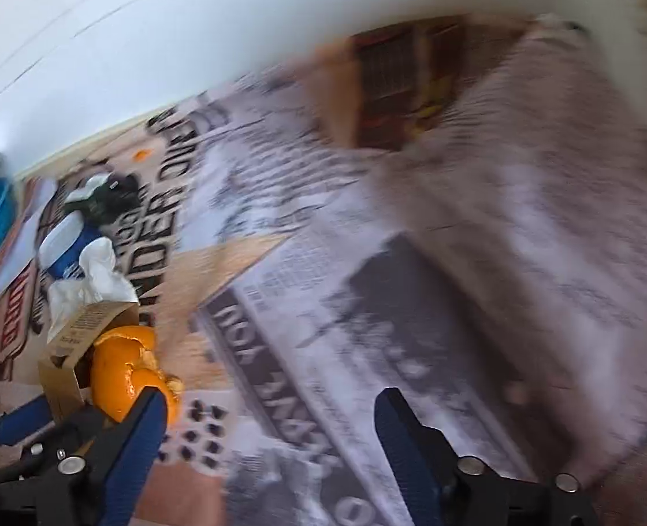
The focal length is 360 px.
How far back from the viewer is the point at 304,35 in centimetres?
26.7

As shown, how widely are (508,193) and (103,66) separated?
0.363 meters

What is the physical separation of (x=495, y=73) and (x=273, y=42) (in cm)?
19.4

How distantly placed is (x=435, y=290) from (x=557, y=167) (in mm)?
97

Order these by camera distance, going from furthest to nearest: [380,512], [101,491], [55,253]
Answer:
[55,253], [380,512], [101,491]

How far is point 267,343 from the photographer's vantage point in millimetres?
195

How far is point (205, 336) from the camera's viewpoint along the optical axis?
0.204m

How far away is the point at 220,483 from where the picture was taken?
152mm

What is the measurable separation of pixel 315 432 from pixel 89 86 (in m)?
0.386

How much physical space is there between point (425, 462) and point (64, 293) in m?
0.258

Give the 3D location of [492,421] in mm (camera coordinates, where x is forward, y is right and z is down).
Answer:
(149, 87, 74)

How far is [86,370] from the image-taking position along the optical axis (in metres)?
0.158

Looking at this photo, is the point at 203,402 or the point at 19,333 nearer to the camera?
the point at 203,402

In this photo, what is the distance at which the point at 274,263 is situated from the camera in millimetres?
224

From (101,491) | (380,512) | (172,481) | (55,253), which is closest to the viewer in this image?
(101,491)

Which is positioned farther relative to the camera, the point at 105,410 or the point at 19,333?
the point at 19,333

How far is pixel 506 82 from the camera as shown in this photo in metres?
0.160

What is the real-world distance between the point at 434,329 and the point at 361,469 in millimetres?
82

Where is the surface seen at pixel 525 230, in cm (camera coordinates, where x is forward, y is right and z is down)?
(14.9, 9.6, -1.8)

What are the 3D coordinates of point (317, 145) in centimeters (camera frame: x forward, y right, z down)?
(28.0, -0.3, -9.6)

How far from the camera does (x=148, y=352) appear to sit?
0.570 ft

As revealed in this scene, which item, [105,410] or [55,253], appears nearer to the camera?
[105,410]

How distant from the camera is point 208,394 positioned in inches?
7.17
